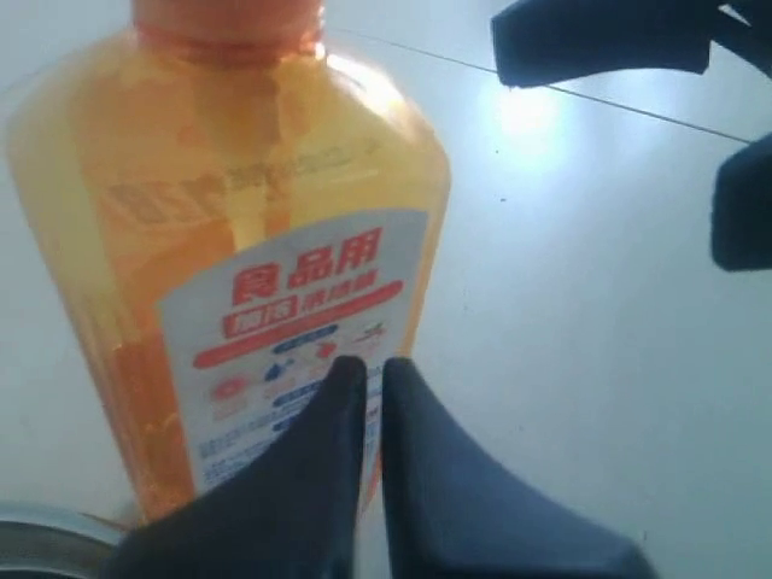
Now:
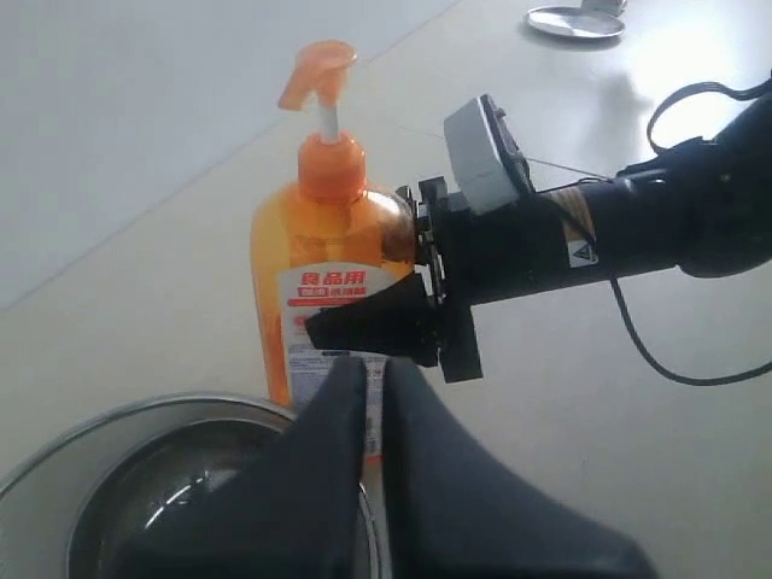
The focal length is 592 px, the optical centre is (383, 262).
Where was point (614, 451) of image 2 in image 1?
[687, 510]
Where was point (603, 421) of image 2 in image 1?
[662, 459]
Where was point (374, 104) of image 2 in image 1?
out of view
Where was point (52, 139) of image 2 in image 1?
out of view
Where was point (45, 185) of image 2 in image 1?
out of view
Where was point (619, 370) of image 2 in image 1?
[668, 373]
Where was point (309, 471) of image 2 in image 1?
on the gripper
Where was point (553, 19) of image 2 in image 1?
out of view
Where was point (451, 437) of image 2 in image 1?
on the gripper
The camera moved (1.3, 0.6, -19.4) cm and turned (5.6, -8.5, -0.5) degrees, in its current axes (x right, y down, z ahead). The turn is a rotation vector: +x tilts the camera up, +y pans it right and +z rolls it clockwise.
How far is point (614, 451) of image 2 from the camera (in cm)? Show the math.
In image 1: (687, 510)
Lens distortion: small
Corrected for the turn = (687, 510) rotated by (-5.6, 8.5, 0.5) degrees = (825, 614)
Parallax in x = 825 - 614 = 211 px
Pixels from centre = 825 - 383 = 442 px
Depth = (focal length * move right - pixels from centre * move ahead) / parallax = (592 * 1.3 - 442 * (-19.4)) / 211 = (769.6 - (-8574.8)) / 211 = 9344.4 / 211 = 44.3 cm
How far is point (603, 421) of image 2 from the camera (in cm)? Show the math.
In image 1: (662, 459)
Lens distortion: small
Corrected for the turn = (662, 459) rotated by (-5.6, 8.5, 0.5) degrees = (791, 550)
Parallax in x = 791 - 603 = 188 px
Pixels from centre = 791 - 383 = 408 px
Depth = (focal length * move right - pixels from centre * move ahead) / parallax = (592 * 1.3 - 408 * (-19.4)) / 188 = (769.6 - (-7915.2)) / 188 = 8684.8 / 188 = 46.2 cm
